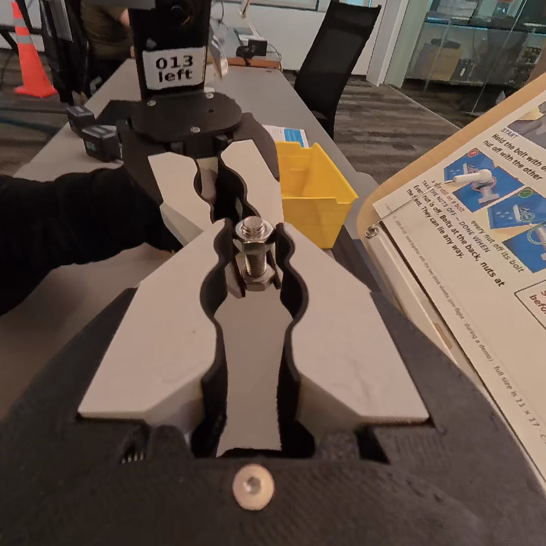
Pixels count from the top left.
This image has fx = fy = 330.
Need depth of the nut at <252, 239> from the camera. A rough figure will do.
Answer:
Around 14 centimeters
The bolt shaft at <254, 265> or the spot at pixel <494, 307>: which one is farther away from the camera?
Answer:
The spot at pixel <494, 307>
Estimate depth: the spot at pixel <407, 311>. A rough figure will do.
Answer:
Around 22 centimeters
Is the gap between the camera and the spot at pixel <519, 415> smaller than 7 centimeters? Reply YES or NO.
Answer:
NO
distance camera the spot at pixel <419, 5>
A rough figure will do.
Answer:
Around 413 centimeters
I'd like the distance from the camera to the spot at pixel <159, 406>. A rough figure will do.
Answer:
Around 6 centimeters
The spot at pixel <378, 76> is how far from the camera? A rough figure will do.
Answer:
Around 458 centimeters
